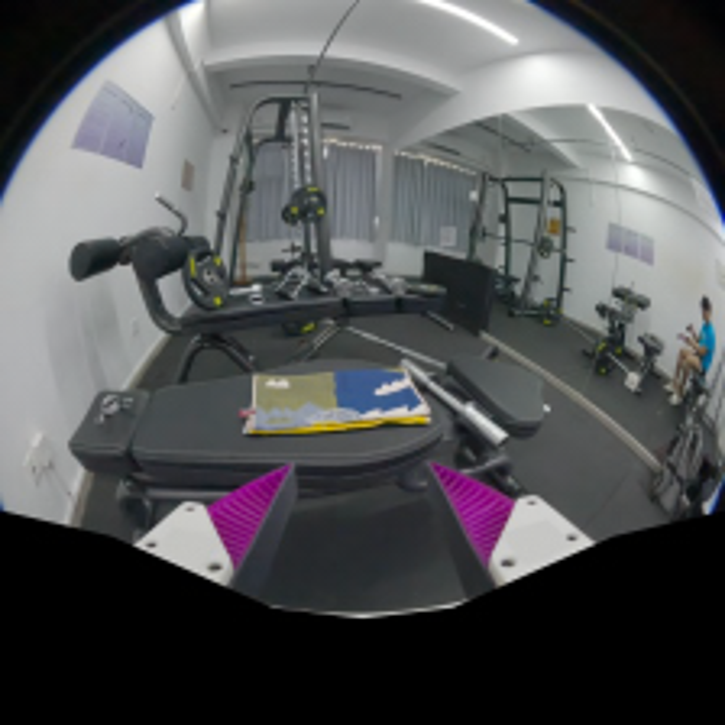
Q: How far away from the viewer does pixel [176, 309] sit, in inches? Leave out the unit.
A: 95.4
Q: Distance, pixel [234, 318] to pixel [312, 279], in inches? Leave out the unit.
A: 15.8
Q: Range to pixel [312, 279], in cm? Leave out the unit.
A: 121.4
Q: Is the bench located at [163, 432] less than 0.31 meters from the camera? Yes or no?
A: no
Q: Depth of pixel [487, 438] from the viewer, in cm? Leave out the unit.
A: 59.0
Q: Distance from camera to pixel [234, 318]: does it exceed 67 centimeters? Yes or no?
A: yes
